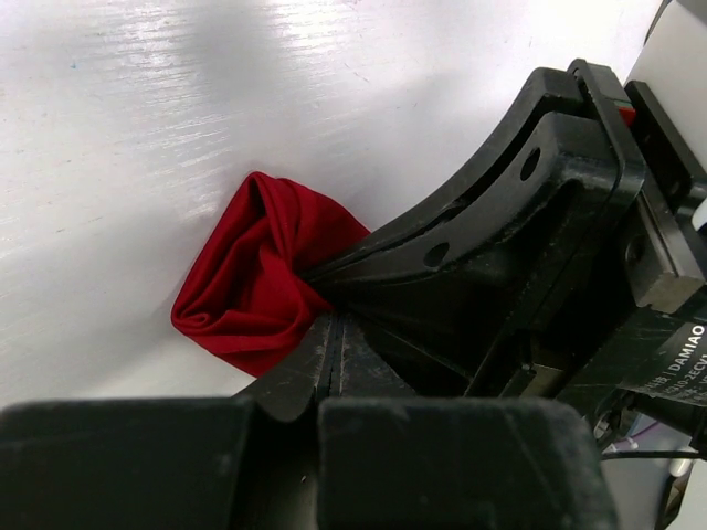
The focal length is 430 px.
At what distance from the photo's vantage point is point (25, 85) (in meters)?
0.112

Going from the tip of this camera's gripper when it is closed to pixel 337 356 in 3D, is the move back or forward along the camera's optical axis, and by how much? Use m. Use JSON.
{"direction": "back", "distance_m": 0.049}

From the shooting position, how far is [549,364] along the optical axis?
0.108 meters

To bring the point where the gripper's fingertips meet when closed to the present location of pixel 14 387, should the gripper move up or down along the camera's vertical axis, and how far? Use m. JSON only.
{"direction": "down", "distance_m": 0.019}

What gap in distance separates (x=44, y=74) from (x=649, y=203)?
5.84 inches

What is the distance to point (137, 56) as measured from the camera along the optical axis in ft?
0.409

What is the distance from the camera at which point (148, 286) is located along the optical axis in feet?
0.477

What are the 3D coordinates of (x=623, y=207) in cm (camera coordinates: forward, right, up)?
(8.4, 5.2, 1.3)

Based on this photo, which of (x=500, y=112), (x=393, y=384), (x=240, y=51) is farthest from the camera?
(x=500, y=112)

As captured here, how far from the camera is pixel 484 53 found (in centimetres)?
20.8

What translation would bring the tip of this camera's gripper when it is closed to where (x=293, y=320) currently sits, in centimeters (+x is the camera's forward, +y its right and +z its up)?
(0.1, -1.6, -0.1)

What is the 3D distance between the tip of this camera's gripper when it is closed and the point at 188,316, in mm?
53

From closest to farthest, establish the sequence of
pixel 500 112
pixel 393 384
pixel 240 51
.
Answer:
pixel 393 384 → pixel 240 51 → pixel 500 112

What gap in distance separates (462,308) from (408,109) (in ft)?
0.341

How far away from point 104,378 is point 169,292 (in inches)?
1.41

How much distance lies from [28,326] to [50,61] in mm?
76

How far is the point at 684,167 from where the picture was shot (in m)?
0.083

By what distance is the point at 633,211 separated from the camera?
84 millimetres

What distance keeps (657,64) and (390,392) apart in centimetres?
10.3

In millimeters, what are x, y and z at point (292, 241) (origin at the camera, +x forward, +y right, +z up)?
(155, -23, 11)

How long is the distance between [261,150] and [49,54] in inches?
2.54

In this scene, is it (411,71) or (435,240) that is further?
(411,71)

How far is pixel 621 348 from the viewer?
3.72 inches

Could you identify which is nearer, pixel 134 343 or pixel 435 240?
pixel 435 240

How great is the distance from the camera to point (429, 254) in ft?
0.387

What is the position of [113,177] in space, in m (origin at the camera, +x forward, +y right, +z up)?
(0.130, -0.074, 0.029)
